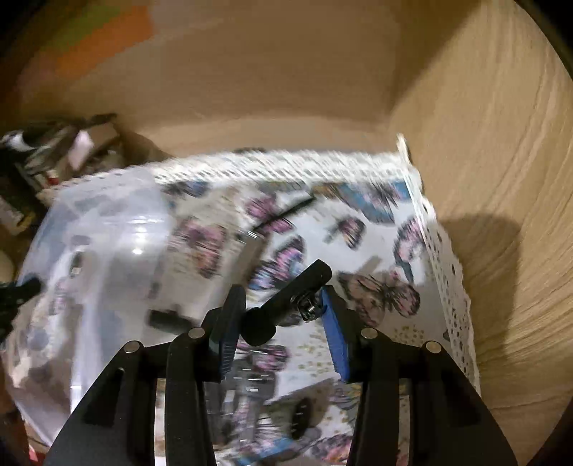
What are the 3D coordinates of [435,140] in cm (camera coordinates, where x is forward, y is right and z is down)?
(15.9, 14.8, -9.3)

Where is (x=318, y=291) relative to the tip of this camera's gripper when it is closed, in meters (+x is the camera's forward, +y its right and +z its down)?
(-0.015, 0.019, -0.008)

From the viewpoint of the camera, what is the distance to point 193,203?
0.783 ft

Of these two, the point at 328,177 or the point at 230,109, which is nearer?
the point at 328,177

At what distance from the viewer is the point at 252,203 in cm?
23.3

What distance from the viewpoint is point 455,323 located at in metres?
0.13

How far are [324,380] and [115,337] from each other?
0.615ft

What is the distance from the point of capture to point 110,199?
24.6 centimetres

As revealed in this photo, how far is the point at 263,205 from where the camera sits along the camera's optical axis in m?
0.23

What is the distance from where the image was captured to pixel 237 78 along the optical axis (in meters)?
0.23

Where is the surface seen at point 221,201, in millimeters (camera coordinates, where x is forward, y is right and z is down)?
(237, -66, -40)

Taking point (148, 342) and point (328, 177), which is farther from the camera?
point (328, 177)

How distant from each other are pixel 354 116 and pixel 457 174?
183 millimetres

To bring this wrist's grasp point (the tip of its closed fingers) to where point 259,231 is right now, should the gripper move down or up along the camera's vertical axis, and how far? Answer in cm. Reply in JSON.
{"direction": "up", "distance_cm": 4.3}

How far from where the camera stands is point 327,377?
135 mm

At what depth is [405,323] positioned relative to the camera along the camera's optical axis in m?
0.15

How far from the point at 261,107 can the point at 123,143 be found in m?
0.24

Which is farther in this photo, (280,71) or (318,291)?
(280,71)

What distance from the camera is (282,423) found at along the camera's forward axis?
11.4 centimetres

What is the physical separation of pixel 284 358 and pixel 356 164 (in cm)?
21.8

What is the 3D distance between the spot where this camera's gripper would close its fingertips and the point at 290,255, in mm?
72

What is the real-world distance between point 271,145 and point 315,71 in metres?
0.13

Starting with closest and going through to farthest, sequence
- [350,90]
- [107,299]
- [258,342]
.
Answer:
1. [258,342]
2. [107,299]
3. [350,90]

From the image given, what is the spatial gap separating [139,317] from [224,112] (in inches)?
10.98

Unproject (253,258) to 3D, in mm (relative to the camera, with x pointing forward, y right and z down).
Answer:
(197, -25, 19)

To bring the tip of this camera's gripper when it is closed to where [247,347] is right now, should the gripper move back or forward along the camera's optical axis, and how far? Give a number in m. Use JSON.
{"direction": "forward", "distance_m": 0.022}

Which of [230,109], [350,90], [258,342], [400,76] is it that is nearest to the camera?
[258,342]
